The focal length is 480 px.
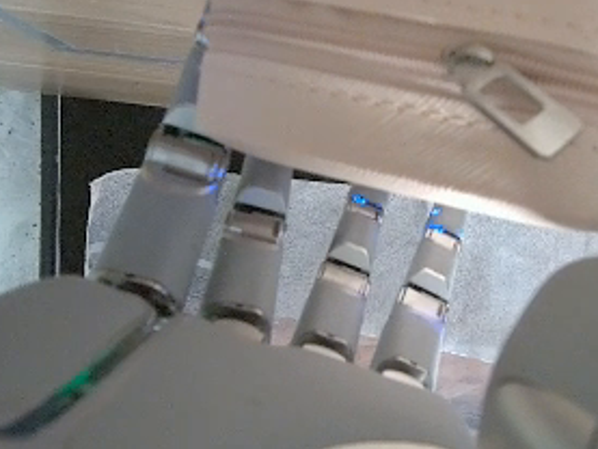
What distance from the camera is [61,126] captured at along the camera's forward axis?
727 mm

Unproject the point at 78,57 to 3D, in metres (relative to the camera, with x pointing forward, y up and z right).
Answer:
(0.465, 0.132, -0.179)

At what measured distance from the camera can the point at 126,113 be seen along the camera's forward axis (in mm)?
709

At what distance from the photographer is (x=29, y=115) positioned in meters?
0.775

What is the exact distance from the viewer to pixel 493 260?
594 millimetres

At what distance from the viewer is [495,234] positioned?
1.943 ft

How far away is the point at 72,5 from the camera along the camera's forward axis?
0.328 m

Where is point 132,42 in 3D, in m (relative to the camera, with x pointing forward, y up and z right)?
(0.387, 0.123, -0.114)

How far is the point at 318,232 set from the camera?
624mm

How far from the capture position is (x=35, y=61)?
0.510 metres

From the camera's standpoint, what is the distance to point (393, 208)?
23.84 inches
